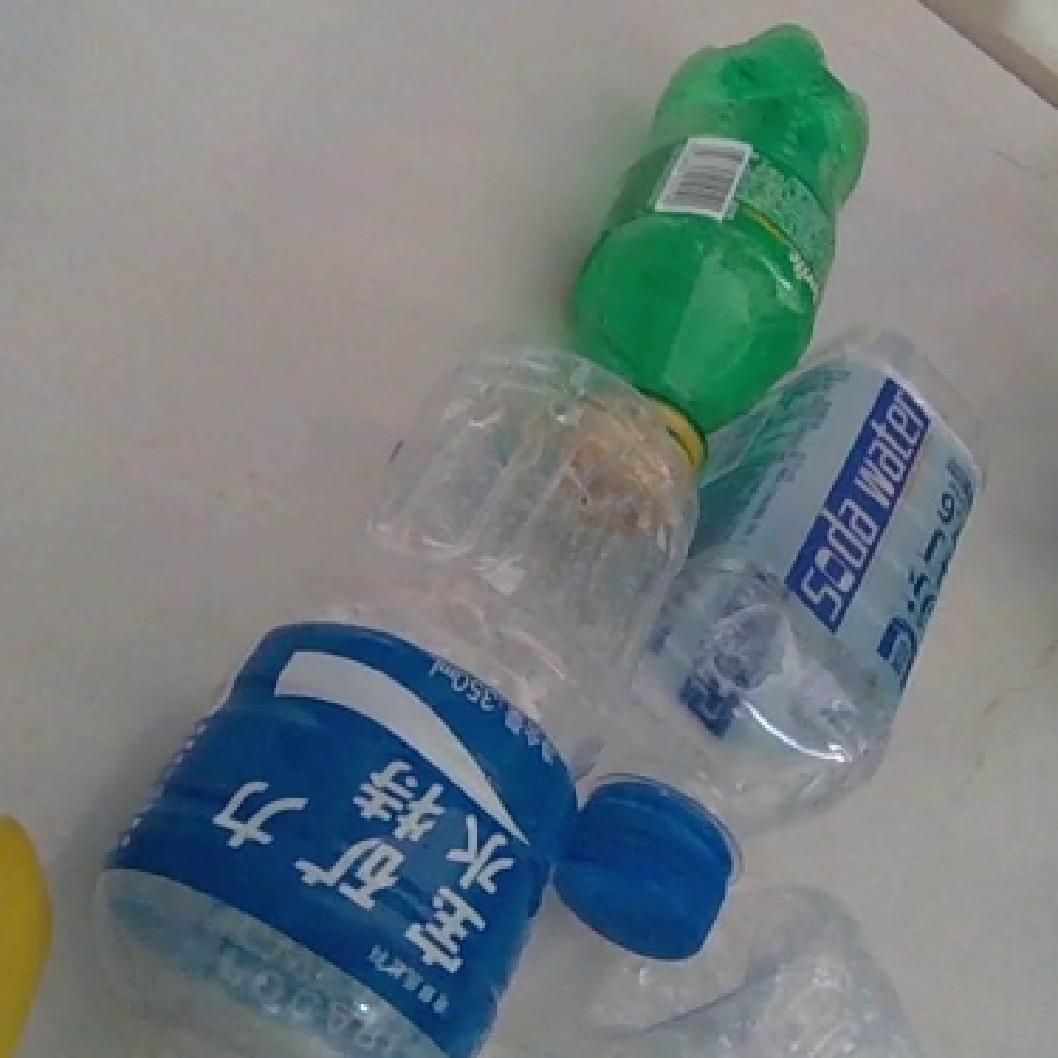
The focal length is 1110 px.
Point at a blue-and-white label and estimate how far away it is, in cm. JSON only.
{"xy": [365, 799], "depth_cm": 15.2}
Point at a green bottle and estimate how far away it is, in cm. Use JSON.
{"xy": [698, 292], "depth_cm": 25.6}
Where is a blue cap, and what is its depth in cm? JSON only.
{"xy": [647, 861], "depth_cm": 20.0}
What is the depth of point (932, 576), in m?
0.252
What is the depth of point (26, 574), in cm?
19.7
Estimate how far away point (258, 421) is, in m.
0.234
